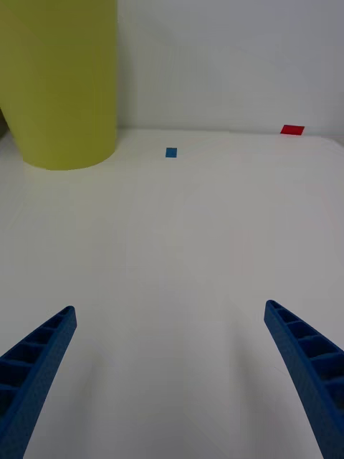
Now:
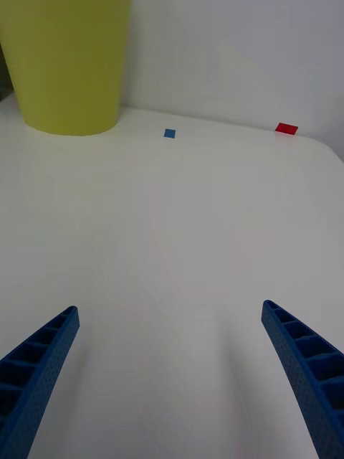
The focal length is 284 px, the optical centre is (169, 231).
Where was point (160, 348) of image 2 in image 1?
[181, 411]
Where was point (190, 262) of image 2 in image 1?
[204, 302]
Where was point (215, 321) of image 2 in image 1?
[237, 371]
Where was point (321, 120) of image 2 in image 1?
[328, 116]
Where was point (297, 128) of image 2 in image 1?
[303, 127]
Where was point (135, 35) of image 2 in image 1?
[125, 57]
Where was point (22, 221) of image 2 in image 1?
[28, 274]
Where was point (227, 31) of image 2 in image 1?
[219, 40]
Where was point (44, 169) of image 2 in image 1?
[46, 211]
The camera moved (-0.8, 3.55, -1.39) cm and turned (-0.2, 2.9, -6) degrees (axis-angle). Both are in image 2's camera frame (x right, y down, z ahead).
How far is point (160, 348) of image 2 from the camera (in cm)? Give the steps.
In image 1: (181, 411)
Lens distortion: small
With the camera's turn undone = (181, 411) rotated by (0.2, -2.9, 6) degrees = (148, 409)
Disparity in y = 409 − 348 = 61 px
Pixels from centre = 409 − 231 = 178 px
Depth = (focal length × move down − pixels from centre × move ahead) / disparity = (284 × 3.55 − 178 × (-1.39)) / 61 = (1008.2 − (-247.42)) / 61 = 1255.62 / 61 = 20.6 cm
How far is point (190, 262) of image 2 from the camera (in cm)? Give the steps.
In image 1: (204, 302)
Lens distortion: small
With the camera's turn undone = (204, 302) rotated by (0.2, -2.9, 6) degrees = (182, 303)
Disparity in y = 303 − 262 = 41 px
Pixels from centre = 303 − 231 = 72 px
Depth = (focal length × move down − pixels from centre × move ahead) / disparity = (284 × 3.55 − 72 × (-1.39)) / 41 = (1008.2 − (-100.08)) / 41 = 1108.28 / 41 = 27.0 cm
